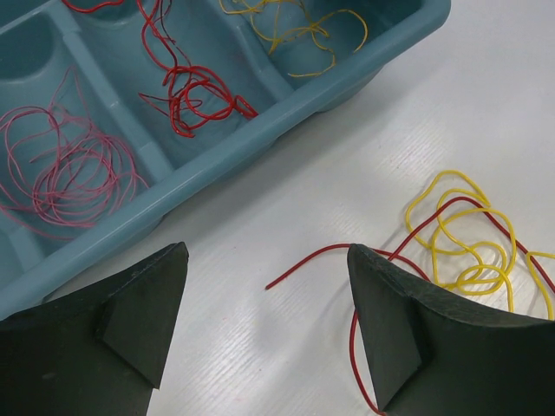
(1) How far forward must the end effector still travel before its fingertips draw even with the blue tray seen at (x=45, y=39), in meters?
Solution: 0.284 meters.
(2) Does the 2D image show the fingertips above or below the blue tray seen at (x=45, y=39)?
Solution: Below.
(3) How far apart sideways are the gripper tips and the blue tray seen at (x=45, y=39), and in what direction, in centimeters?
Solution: 24.0 centimeters to the left.
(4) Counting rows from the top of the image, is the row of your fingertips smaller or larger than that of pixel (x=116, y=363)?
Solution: Smaller.
